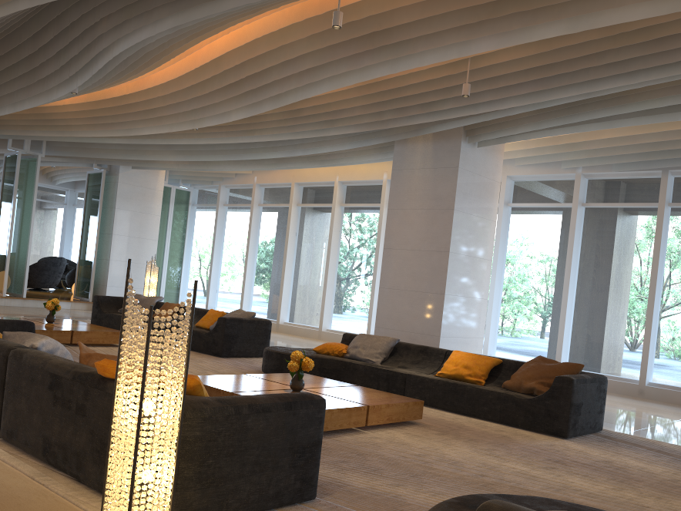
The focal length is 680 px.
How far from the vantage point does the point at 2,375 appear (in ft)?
13.9

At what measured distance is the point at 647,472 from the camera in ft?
16.9

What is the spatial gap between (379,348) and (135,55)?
4.65 meters

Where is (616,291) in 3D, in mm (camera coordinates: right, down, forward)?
(4455, 584, 10933)

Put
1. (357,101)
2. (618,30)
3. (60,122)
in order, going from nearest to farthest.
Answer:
(618,30)
(357,101)
(60,122)

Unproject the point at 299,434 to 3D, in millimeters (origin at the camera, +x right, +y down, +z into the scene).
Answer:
(-213, 922, 3487)

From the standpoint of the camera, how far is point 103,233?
55.0ft

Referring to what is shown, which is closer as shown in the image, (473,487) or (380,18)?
(473,487)

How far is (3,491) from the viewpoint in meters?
3.34

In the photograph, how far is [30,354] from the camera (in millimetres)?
4099

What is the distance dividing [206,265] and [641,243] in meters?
11.2

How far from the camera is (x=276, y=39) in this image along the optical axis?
26.2ft

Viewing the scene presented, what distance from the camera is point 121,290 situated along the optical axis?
54.8 feet

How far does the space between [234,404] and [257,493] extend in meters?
0.48

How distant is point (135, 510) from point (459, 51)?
551 cm

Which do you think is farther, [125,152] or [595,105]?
[125,152]

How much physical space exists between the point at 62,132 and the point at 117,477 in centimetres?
1234

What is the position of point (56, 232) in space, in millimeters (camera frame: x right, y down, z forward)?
(-9594, -770, 23326)

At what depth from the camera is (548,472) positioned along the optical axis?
4.82 m

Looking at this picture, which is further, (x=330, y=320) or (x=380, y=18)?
(x=330, y=320)

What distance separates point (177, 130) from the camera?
38.2 ft

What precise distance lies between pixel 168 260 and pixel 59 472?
14887mm

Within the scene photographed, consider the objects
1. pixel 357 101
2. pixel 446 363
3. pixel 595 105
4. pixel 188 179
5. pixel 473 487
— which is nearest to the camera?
pixel 473 487
